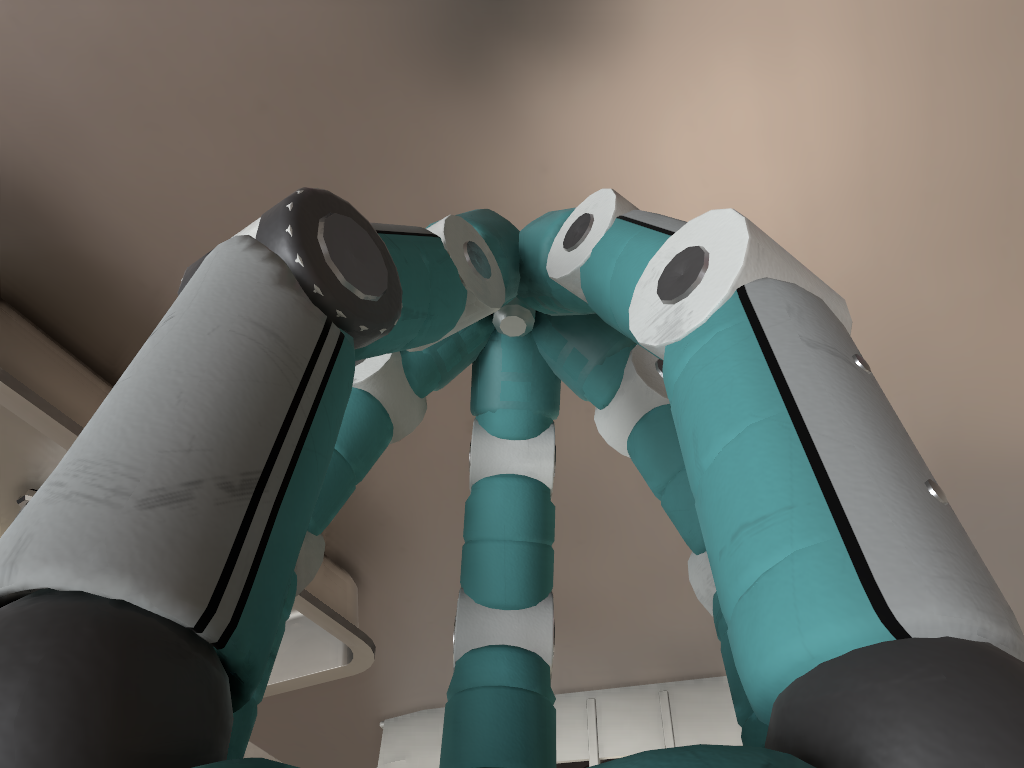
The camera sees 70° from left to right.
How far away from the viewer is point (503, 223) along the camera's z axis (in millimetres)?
128

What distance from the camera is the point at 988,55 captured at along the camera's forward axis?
0.628ft

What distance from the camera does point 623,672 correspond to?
0.439 metres

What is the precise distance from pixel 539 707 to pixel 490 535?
0.030 metres

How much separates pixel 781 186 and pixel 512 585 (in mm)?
153

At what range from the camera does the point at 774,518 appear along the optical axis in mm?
53

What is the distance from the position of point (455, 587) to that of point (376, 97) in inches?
10.05

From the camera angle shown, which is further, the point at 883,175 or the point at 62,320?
the point at 62,320

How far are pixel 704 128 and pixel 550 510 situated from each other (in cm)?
12.7

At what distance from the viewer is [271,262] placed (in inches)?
2.78

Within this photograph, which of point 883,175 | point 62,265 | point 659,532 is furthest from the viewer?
point 659,532

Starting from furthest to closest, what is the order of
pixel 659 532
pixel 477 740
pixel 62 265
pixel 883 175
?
pixel 659 532
pixel 62 265
pixel 883 175
pixel 477 740

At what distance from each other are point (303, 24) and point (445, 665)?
363 mm

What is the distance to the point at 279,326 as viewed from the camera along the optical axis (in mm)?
65

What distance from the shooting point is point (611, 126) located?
20.7cm

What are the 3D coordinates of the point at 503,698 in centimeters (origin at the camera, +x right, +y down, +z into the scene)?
(-0.1, 5.2, 12.0)

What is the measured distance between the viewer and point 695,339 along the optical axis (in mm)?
71

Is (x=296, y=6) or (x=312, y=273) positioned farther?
(x=296, y=6)

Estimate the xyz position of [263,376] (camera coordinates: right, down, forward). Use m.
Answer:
(-0.021, -0.001, 0.060)

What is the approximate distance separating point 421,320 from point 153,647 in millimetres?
57

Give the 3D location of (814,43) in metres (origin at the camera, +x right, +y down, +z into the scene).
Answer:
(0.079, -0.089, 0.191)

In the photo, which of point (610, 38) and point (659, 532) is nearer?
point (610, 38)

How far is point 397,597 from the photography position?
387 millimetres
